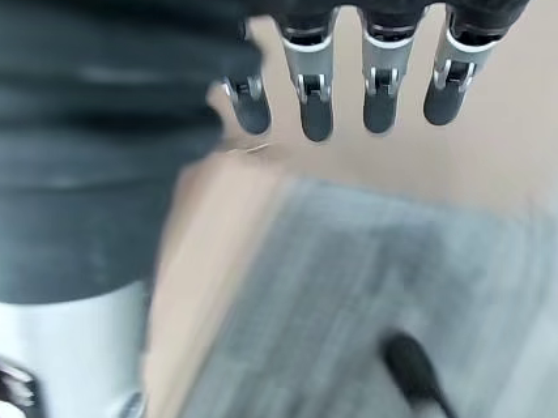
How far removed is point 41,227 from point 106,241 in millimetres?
16

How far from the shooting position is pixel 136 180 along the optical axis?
0.220 feet

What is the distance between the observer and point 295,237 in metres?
0.715

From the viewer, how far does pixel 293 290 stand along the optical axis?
0.700 m

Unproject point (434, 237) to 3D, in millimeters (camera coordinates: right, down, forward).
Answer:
(247, 45, 638)

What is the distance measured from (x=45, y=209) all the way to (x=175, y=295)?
640 mm

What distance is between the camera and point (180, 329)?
69.0 centimetres

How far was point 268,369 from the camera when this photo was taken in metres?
0.693

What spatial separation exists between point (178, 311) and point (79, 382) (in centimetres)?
60.7

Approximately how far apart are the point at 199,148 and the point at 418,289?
2.059 feet

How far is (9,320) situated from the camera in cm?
9.6

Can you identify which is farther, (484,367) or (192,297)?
(192,297)

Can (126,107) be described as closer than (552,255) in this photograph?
Yes

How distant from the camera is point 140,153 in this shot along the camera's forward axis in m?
0.062

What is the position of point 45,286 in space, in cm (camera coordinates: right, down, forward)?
(-5.2, 1.7, 9.4)

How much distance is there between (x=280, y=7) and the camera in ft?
0.206

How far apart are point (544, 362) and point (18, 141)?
687 millimetres

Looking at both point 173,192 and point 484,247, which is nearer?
point 173,192

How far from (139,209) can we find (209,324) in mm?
705

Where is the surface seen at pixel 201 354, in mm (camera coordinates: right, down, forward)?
(-137, 261, 737)

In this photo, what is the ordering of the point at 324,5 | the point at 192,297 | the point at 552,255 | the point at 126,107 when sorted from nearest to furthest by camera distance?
the point at 126,107
the point at 324,5
the point at 552,255
the point at 192,297

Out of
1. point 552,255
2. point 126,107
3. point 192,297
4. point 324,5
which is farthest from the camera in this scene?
point 192,297

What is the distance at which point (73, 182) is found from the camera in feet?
0.257
